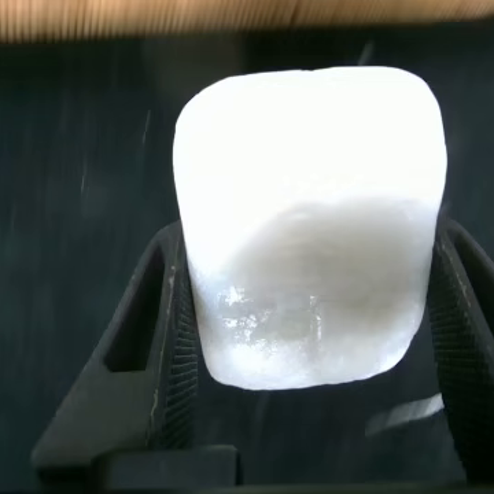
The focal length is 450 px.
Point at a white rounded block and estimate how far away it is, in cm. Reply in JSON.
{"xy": [309, 148], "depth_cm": 8.8}
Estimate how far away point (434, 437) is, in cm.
26.8
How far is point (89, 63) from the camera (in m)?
0.19
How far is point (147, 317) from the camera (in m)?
0.09
